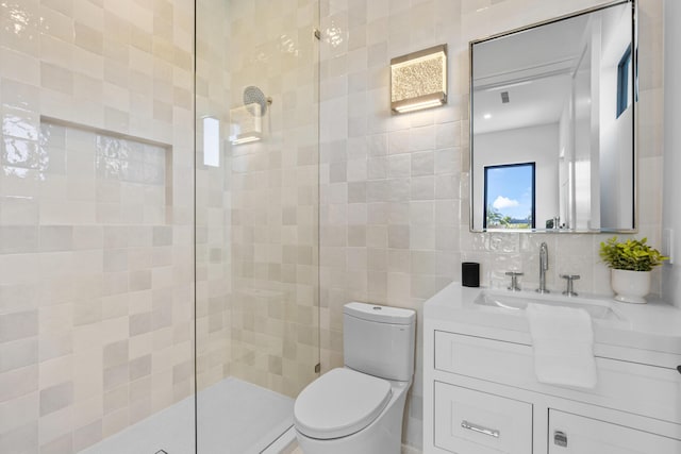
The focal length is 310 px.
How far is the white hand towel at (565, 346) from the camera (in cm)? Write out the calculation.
Endpoints: (560, 306), (560, 385)
Actual size ≈ 23.3 cm
Apparent size = 385 - 306 = 79 px
Depth = focal length × actual size / apparent size = 310 × 23.3 / 79 = 91.4 cm
